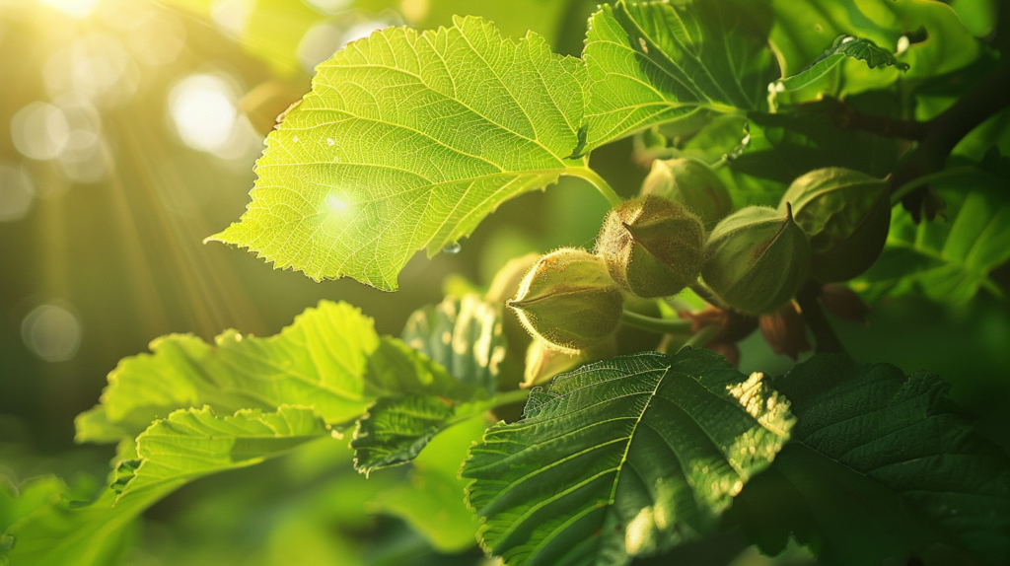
please estimate depth for the young leaf located at (x=266, y=374) -> 21.8 centimeters
please estimate depth for the green hazelnut husk located at (x=569, y=301) -> 16.9 centimeters
Can you tell if point (x=591, y=283) is more than 40 centimeters away from the camera? -> No
distance camera point (x=319, y=198) -> 16.6 centimeters
Say the depth of point (x=1005, y=404). -> 26.4 centimeters
How far does the camera sit from point (x=328, y=147)? -> 16.4 centimeters
